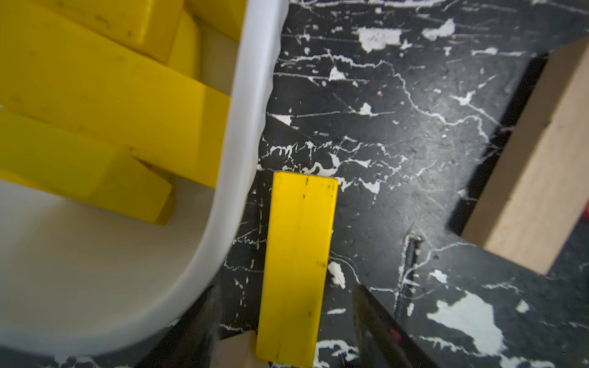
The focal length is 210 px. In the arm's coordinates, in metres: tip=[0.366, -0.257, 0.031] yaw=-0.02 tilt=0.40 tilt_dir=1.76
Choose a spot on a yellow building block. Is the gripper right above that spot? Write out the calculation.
Yellow building block: at (299, 261)
Where the gripper would land: (289, 291)
Gap right in the picture: about 0.005 m
Gap up in the picture: about 0.014 m
Picture right, in the arm's axes = (cos(yaw), sin(yaw)) = (cos(-0.02), sin(-0.02)) = (1.000, -0.020)
Picture up, in the arm's axes = (-sin(yaw), cos(yaw)) = (0.020, 1.000)
Move = gap right * picture right + gap up * picture up = 0.005 * (1.000, -0.020) + 0.014 * (0.020, 1.000) = (0.005, 0.014) m
Goal = tip + move = (0.366, -0.257) + (0.005, 0.014) = (0.371, -0.243) m
Length of the move = sqrt(0.005^2 + 0.014^2) = 0.015 m
Lined up (within 0.02 m)? 0.015 < 0.02, so yes
